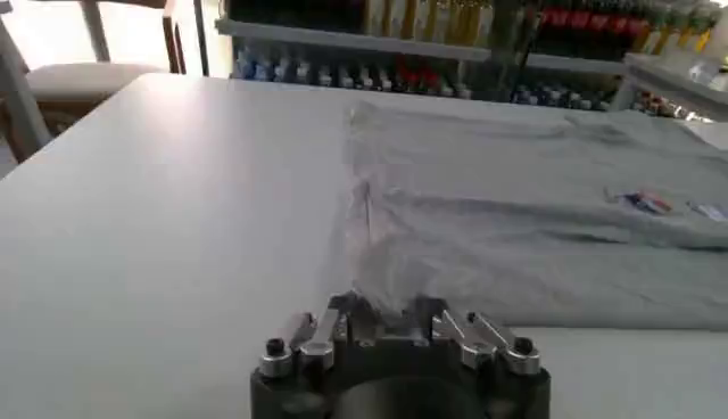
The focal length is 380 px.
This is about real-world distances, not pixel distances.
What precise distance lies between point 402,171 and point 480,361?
254mm

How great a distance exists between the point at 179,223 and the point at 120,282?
0.06 meters

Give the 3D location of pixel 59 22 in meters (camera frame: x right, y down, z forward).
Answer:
(-1.317, -0.828, 1.610)

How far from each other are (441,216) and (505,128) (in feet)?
0.82

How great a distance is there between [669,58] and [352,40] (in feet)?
3.04

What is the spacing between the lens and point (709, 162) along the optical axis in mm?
487

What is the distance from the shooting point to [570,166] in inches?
16.75

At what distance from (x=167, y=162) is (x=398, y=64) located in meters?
1.22

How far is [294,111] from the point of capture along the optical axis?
0.46 metres

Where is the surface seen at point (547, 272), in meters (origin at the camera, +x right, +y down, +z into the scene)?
(0.132, 0.042, 0.271)

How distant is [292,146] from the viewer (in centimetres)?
38.7

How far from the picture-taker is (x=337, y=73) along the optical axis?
1.34 metres

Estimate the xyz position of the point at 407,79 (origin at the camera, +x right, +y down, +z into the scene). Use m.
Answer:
(0.148, -0.467, 1.296)

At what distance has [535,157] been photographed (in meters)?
0.43

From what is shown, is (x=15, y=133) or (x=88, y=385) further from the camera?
(x=15, y=133)

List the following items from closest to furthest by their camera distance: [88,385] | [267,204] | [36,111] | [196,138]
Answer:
[88,385], [267,204], [196,138], [36,111]

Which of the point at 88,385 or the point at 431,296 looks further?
the point at 431,296

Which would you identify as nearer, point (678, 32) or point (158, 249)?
point (158, 249)

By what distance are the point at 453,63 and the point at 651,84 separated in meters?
0.65

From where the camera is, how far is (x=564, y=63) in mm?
1287

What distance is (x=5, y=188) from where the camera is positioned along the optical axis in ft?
0.91

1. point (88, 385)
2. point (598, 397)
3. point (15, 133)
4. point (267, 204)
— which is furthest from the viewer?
point (15, 133)

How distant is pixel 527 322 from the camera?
0.23m
